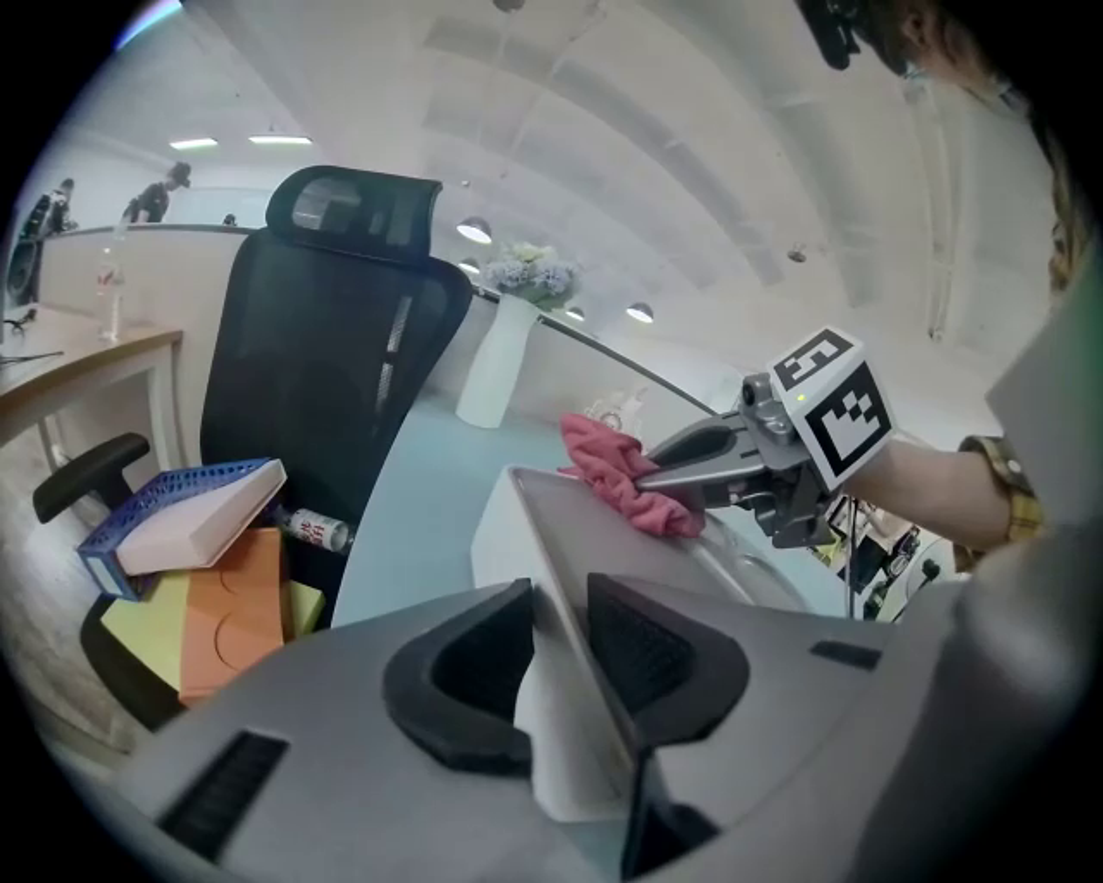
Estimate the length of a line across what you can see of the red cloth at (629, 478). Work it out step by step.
Real size: about 14.9 cm
Edge pixels: (561, 427), (700, 531)
Apparent size = sqrt((700 - 561)^2 + (531 - 427)^2) = 174 px
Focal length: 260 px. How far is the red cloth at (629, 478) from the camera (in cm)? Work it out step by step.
Depth = focal length * real size / apparent size = 260 * 14.9 / 174 = 22.3 cm
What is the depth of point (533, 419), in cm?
65.4
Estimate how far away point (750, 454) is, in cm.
15.9
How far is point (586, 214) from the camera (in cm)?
319.0
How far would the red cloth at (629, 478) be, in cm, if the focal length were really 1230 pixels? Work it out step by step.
Depth = focal length * real size / apparent size = 1230 * 14.9 / 174 = 105.3 cm
